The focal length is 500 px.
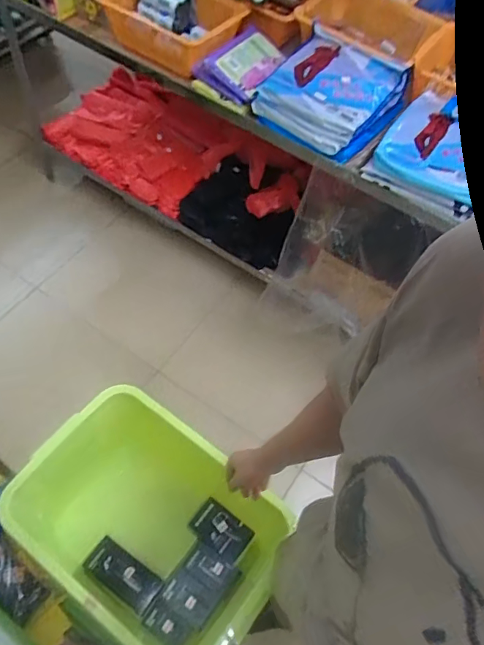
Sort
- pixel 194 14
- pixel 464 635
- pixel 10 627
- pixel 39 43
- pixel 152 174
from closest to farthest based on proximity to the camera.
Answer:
pixel 464 635 < pixel 10 627 < pixel 194 14 < pixel 152 174 < pixel 39 43

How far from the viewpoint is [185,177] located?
177.7 centimetres

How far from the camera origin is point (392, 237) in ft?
4.066

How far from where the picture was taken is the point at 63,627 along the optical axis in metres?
1.128

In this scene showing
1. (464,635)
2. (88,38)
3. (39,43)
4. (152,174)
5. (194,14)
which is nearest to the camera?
(464,635)

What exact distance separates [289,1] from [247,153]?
17.31 inches

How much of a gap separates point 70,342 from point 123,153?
81.3 cm

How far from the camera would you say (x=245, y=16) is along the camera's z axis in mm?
1406

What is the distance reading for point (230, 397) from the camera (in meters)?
1.825

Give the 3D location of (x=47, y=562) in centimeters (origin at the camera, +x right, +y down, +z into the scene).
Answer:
(-36.0, 44.3, 86.8)

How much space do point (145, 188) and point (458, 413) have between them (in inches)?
64.28

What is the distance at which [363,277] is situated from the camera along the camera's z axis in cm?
154.1

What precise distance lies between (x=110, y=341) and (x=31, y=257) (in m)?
0.528

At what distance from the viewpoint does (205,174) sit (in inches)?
69.96

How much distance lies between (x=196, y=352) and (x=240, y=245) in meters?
0.414

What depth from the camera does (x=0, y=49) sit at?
2285 millimetres

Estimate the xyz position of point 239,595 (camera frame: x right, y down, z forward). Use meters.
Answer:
(-0.005, 0.601, 1.051)

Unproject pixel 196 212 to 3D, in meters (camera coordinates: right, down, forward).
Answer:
(-0.165, -0.387, 1.791)

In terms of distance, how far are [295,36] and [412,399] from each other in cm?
143.3

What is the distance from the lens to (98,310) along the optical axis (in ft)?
6.704

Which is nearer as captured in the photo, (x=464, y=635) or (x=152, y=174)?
(x=464, y=635)

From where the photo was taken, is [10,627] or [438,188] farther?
[438,188]

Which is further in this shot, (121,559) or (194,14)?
(194,14)
